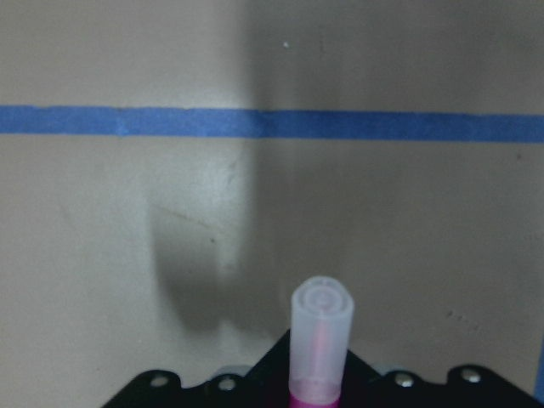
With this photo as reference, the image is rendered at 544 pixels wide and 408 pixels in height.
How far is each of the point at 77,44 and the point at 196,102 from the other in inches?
1.77

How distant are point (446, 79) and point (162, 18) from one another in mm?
102

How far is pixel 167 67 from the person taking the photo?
141 millimetres

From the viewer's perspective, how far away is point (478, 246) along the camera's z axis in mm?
159

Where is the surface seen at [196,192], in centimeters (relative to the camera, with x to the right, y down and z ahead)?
(-3.2, -0.4, 15.3)

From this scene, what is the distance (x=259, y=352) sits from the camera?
17.1 cm

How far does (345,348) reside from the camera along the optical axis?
0.113 meters

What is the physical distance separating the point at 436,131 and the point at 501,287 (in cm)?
7.2

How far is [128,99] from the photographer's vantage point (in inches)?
5.65

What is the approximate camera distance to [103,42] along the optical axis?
0.453 feet

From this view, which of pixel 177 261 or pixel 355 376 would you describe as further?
pixel 177 261

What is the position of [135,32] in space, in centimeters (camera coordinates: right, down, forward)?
(-5.0, -5.9, 13.8)

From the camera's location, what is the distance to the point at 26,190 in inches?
5.99

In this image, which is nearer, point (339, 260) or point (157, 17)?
point (157, 17)

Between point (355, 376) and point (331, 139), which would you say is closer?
point (355, 376)

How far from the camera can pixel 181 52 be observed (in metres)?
0.140

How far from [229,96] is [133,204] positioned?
56 mm

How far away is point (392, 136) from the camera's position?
148 millimetres

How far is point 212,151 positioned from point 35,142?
66 mm

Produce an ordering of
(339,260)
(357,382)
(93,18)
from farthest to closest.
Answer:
(339,260) → (93,18) → (357,382)

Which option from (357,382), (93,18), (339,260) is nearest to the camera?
(357,382)

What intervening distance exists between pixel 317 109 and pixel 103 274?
0.354 feet

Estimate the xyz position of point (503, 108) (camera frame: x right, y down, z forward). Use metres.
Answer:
(0.082, -0.035, 0.145)
